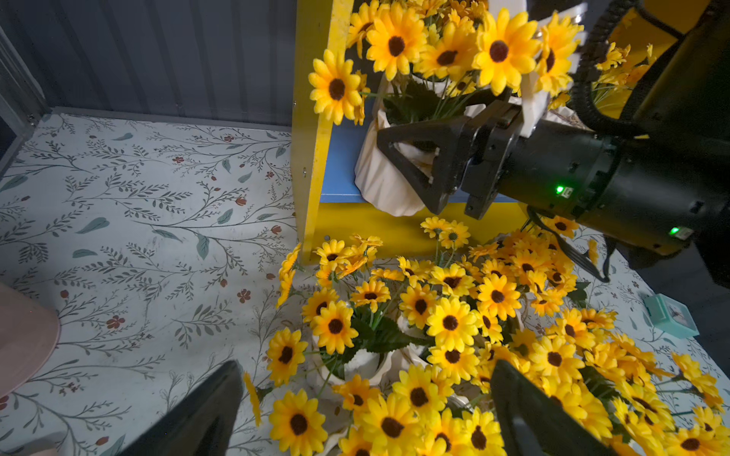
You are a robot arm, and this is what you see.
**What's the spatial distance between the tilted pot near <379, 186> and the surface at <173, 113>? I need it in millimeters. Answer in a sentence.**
The distance separating the tilted pot near <379, 186> and the surface at <173, 113> is roughly 485 millimeters.

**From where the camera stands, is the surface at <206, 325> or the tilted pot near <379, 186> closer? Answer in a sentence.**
When the surface at <206, 325> and the tilted pot near <379, 186> are compared by distance to the camera, the closer is the tilted pot near <379, 186>.

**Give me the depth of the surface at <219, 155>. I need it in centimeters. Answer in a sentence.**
Relative to the camera, the surface at <219, 155> sits at a depth of 44.8 centimeters.

